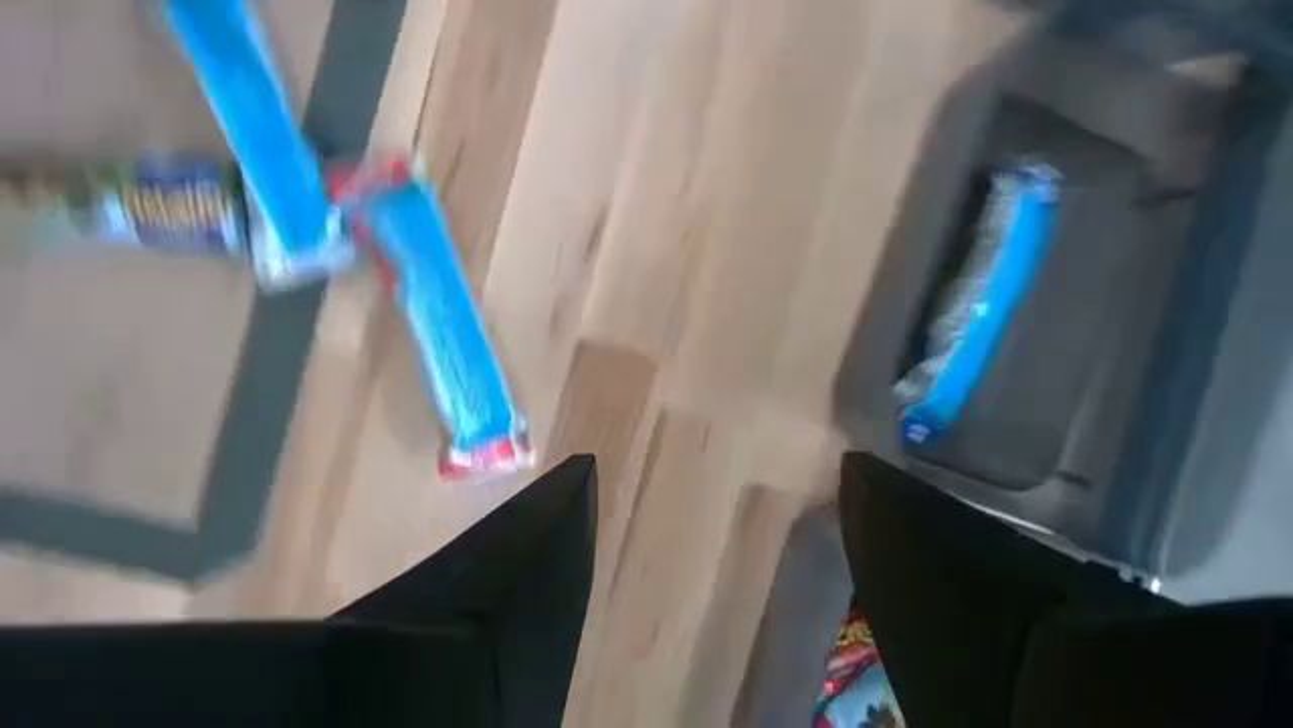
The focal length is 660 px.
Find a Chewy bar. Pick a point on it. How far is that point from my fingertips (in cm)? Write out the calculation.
Where the fingertips would meet: at (719, 478), depth ≈ 10.9 cm
Chewy bar: at (396, 215), depth ≈ 25.8 cm
Ahead = object depth - fingertip depth = 25.8 - 10.9 = 14.9 cm
Right of the fingertips ≈ -11.3 cm
Down from the fingertips ≈ -7.8 cm
Total distance = sqrt(ahead^2 + right^2 + down^2) = sqrt(14.9^2 + (-11.3)^2 + (-7.8)^2) = 20.3 cm
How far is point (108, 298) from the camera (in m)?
0.27
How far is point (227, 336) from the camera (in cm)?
27.3
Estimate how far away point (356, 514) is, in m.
0.28
